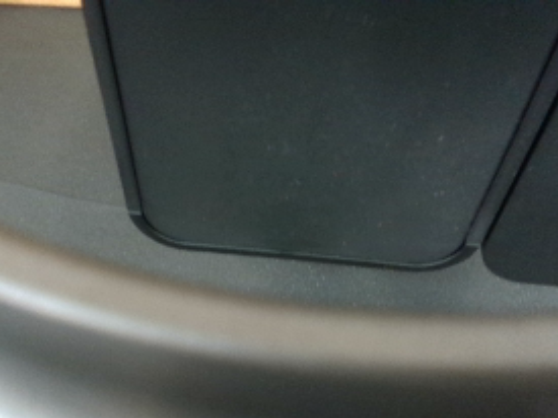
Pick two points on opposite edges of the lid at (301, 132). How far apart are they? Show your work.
Actual span ~ 10.8 cm
Opposite edges: (128, 132), (512, 132)
Span in the image = 512 - 128 = 384 px
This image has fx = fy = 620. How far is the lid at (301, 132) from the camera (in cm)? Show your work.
Distance from the camera = focal length * actual span / span in the image = 620 * 10.8 / 384 = 17.4 cm
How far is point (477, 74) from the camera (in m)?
0.156
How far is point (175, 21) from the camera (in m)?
0.153
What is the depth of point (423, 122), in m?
0.170
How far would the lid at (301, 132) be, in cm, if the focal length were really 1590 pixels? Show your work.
Distance from the camera = focal length * actual span / span in the image = 1590 * 10.8 / 384 = 44.7 cm
